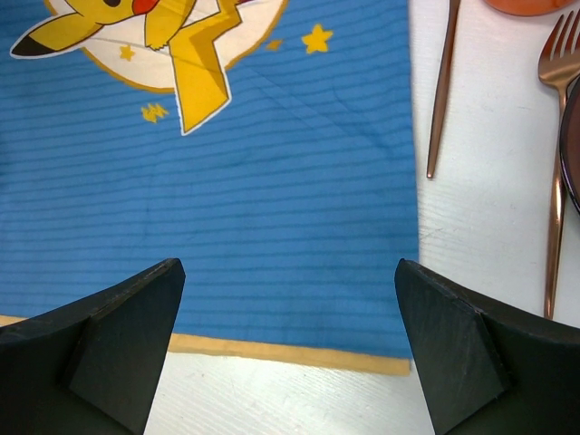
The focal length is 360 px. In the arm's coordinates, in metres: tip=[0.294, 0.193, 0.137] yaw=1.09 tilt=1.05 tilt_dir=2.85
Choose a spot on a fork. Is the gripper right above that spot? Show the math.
Fork: pixel (555, 208)
Going straight down, the gripper lands at: (347, 270)
Offset right in the picture ~ 0.139 m
Offset up in the picture ~ 0.038 m
Picture right, in the arm's axes = (cos(yaw), sin(yaw)) = (cos(1.09), sin(1.09)) = (0.462, 0.887)
Picture up, in the arm's axes = (-sin(yaw), cos(yaw)) = (-0.887, 0.462)
Move = offset right * picture right + offset up * picture up = 0.139 * (0.462, 0.887) + 0.038 * (-0.887, 0.462) = (0.031, 0.141) m
New position = tip + move = (0.294, 0.193) + (0.031, 0.141) = (0.325, 0.334) m
Distance to move = sqrt(0.031**2 + 0.141**2) = 0.144 m
Lined up (within 0.02 m)? 0.144 >= 0.02, so no
